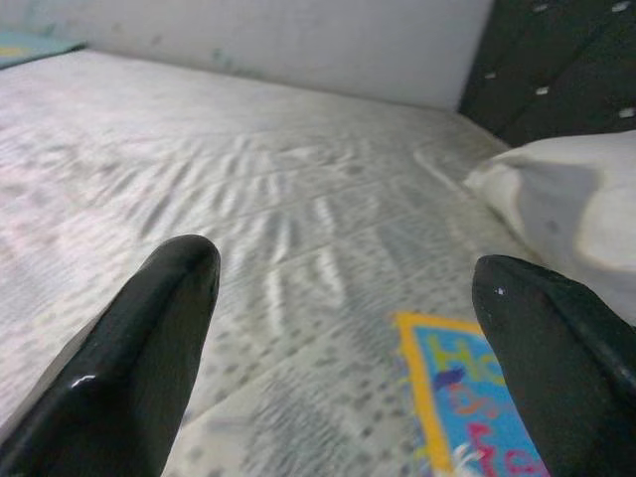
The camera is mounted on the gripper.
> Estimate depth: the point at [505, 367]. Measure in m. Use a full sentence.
In this image, the depth of the point at [505, 367] is roughly 0.089m.
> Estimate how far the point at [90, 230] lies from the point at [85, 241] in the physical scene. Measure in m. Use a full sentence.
Between the point at [85, 241] and the point at [90, 230], the distance is 0.023m.
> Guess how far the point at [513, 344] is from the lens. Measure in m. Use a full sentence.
The point at [513, 344] has a depth from the camera of 0.085m.
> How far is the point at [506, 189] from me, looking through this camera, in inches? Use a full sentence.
Seen from the camera, the point at [506, 189] lies at a depth of 24.7in.
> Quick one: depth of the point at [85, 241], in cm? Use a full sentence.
From the lens, the point at [85, 241] is about 39.6cm away.
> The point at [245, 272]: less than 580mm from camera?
yes
